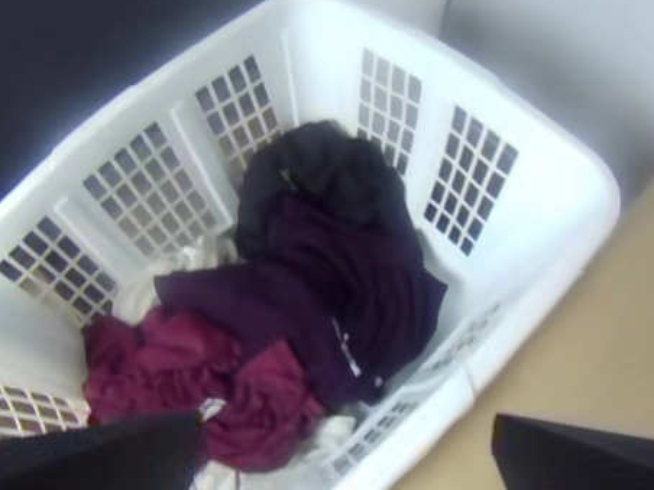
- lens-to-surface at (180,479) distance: 9 centimeters
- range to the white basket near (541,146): 40 centimeters
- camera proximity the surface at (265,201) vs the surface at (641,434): the surface at (641,434)
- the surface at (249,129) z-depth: 58 centimeters
